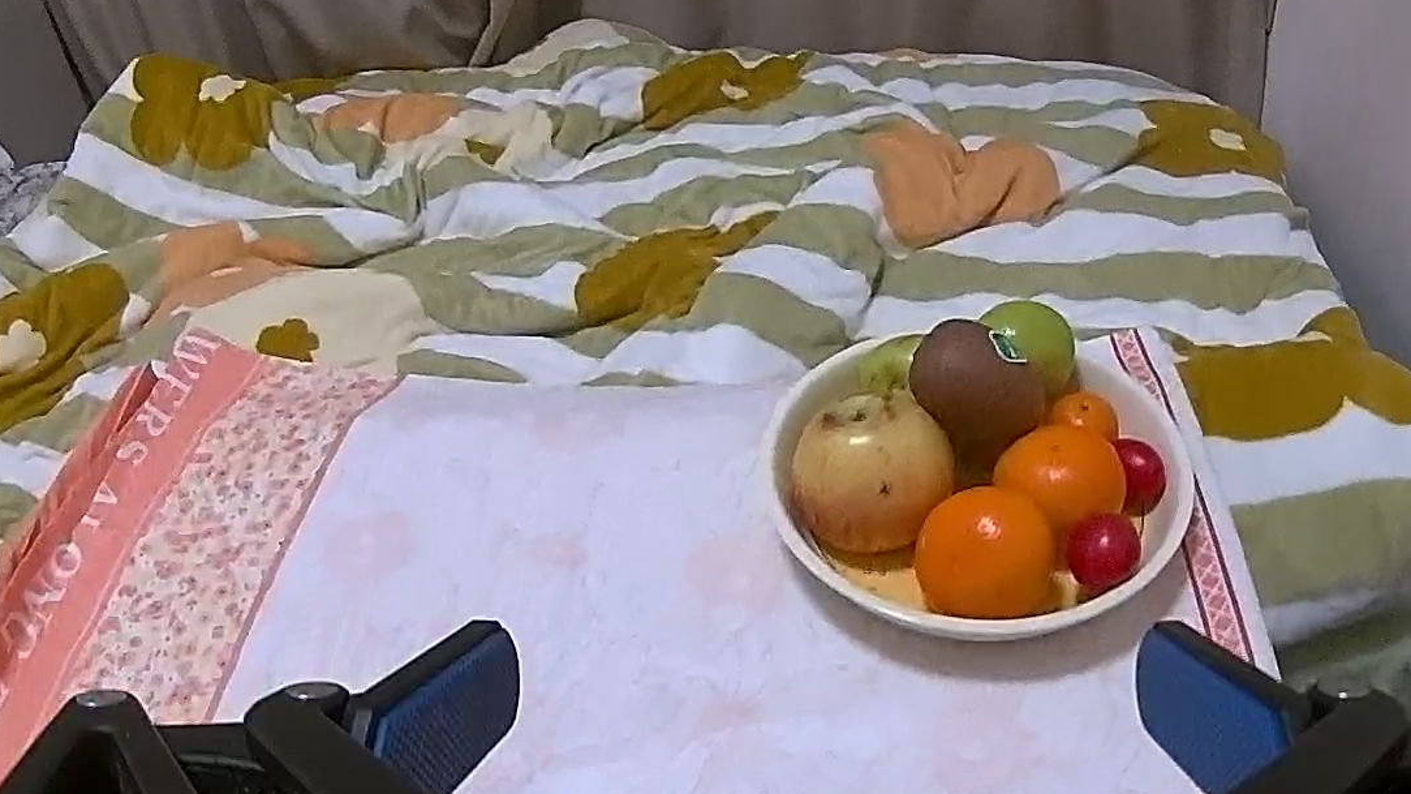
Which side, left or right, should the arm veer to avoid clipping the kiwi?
Left.
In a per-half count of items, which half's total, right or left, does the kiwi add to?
Right.
